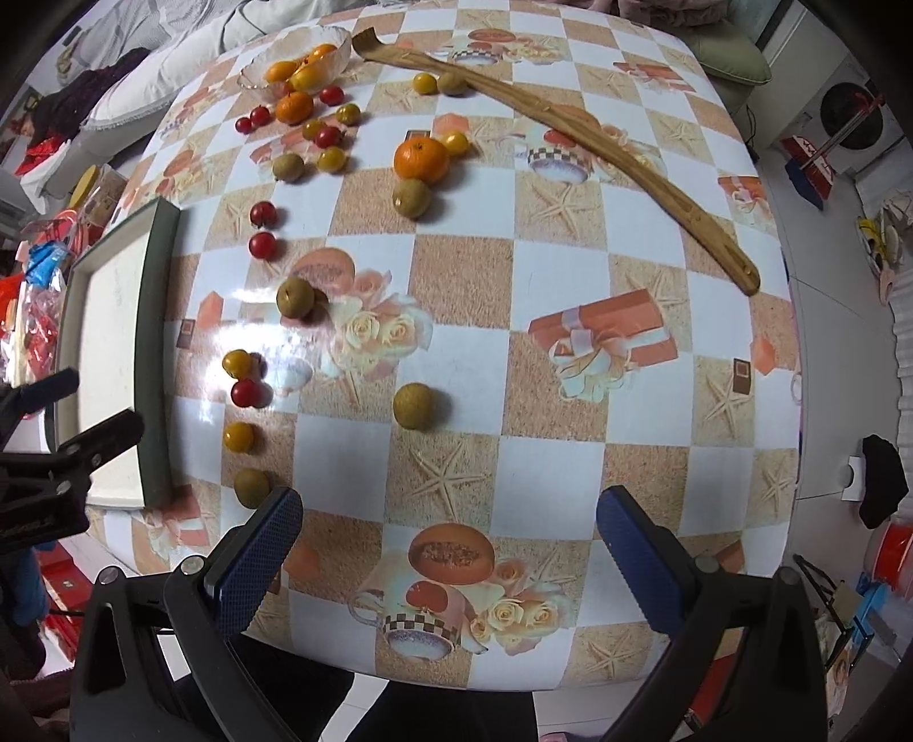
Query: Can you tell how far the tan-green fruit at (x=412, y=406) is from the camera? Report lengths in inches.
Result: That's 7.5 in.
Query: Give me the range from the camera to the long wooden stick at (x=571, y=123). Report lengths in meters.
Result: The depth is 0.212 m.
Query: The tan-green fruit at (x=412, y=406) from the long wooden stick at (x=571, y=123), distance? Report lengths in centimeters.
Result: About 25.6 cm.
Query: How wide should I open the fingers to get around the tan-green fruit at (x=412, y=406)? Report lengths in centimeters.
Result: Something like 2.4 cm.
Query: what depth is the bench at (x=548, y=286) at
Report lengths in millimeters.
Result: I'd estimate 212 mm.
